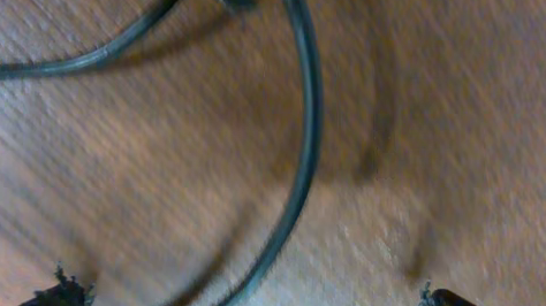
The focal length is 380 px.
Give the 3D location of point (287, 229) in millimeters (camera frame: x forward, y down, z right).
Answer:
(100, 21, 4)

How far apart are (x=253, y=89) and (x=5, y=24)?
0.199 feet

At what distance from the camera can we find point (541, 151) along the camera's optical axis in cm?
10.2

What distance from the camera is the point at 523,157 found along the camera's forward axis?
0.334ft

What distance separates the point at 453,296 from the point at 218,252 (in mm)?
59

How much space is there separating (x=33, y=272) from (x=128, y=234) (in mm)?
28

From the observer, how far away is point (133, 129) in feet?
0.31

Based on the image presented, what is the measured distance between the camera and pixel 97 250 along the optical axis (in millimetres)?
97

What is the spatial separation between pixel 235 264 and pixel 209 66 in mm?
53

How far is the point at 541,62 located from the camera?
98 mm

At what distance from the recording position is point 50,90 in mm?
91

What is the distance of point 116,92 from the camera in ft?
0.30

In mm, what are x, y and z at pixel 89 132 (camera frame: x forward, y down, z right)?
(93, -5, -46)

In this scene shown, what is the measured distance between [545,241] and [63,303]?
0.420ft

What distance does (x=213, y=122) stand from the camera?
95 mm

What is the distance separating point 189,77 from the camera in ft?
0.30

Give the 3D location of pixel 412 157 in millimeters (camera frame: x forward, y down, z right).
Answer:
(100, 1, 37)

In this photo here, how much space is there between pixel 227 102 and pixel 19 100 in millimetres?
51
